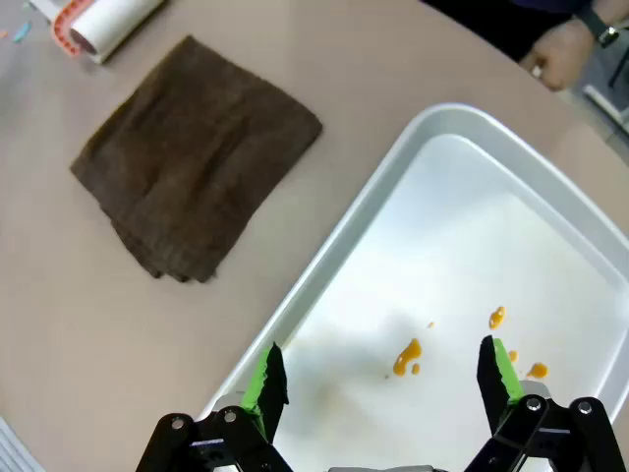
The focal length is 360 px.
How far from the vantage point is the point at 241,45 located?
280 millimetres

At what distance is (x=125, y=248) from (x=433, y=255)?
0.23 m

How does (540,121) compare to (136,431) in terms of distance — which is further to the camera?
(540,121)

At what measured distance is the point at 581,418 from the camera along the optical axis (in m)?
0.07

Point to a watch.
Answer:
(595, 22)

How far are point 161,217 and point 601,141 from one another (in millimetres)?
408

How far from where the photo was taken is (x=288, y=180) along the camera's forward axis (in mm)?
259

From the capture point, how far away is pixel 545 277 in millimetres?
243

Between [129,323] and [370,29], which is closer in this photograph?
[129,323]

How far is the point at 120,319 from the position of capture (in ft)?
0.81

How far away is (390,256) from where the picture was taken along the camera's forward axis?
24.8 centimetres

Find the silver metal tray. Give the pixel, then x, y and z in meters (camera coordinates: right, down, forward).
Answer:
(551, 198), at (0.200, -0.040, 0.248)

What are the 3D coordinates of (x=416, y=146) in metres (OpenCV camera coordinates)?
(0.080, -0.075, 0.252)

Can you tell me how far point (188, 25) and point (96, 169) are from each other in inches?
6.49

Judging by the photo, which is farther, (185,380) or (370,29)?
(370,29)

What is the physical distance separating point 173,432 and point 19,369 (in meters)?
0.29

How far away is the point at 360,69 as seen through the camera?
0.896ft

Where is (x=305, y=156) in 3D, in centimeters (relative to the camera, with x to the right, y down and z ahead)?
(-0.3, -6.7, 26.2)

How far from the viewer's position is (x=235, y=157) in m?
0.25
